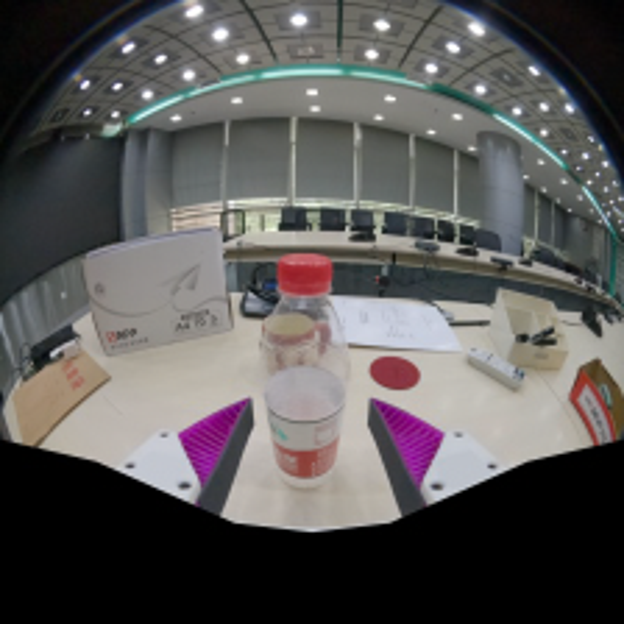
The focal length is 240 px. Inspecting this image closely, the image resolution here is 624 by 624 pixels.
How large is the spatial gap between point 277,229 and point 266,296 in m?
4.313

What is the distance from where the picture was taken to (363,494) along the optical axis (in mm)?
193

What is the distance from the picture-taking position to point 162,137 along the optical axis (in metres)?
3.112

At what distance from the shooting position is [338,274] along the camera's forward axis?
2180 mm

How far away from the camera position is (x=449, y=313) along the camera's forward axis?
0.615m

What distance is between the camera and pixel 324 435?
0.536ft

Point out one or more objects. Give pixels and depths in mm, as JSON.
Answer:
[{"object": "red coaster", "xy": [396, 371], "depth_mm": 391}, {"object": "white box", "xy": [154, 288], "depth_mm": 391}, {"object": "bottle", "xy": [302, 377], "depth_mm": 141}]

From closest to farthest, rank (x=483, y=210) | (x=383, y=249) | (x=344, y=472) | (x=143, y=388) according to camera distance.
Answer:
(x=344, y=472) < (x=143, y=388) < (x=383, y=249) < (x=483, y=210)

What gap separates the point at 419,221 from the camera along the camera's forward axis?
4.695 m

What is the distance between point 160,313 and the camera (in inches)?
16.28

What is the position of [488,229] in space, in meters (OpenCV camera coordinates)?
(3.221, -1.485, 3.403)

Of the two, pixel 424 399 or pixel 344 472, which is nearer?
pixel 344 472

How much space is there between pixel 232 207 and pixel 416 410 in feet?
16.388

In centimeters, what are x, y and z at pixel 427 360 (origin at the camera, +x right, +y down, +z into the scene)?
(21.5, 9.5, 41.8)

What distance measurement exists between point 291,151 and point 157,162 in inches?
106.93

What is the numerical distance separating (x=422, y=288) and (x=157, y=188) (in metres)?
4.783

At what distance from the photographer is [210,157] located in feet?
12.690

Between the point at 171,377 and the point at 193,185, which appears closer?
the point at 171,377
